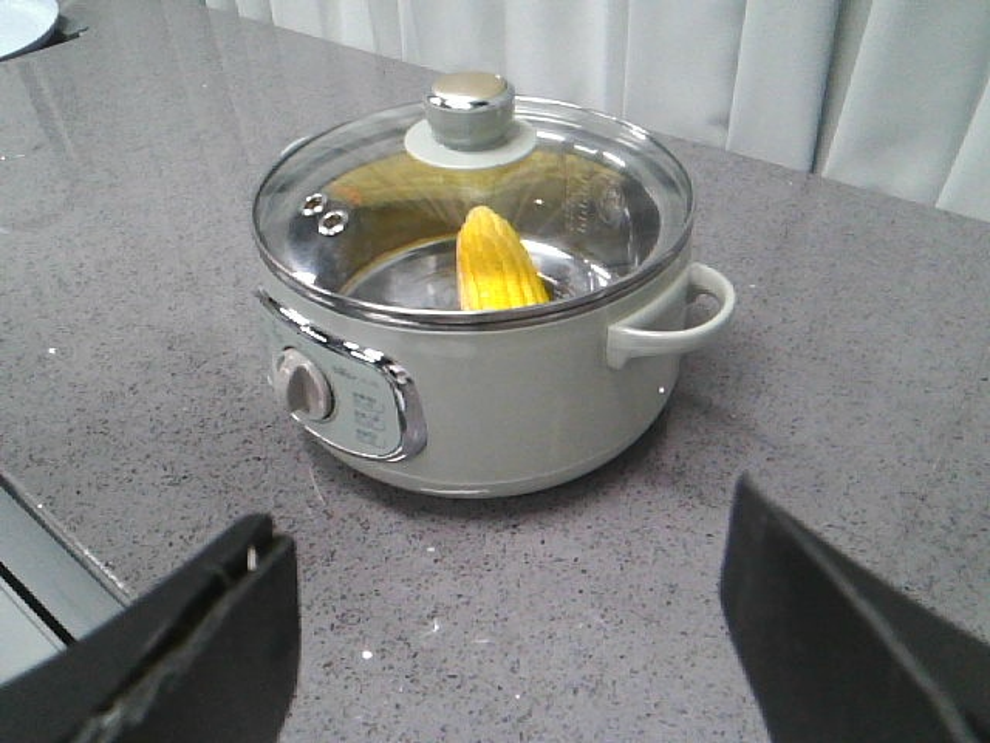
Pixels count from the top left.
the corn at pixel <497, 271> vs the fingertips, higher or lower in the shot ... higher
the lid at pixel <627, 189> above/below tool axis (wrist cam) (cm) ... 0.3 up
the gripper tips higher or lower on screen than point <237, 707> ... higher
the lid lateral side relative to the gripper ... right
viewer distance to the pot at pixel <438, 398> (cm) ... 35.3
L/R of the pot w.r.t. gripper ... left
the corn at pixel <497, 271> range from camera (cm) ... 43.5
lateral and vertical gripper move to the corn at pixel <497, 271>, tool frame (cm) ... 0.1 left, then 3.8 down
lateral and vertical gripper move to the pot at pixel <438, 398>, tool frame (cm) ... 2.9 left, then 7.2 down
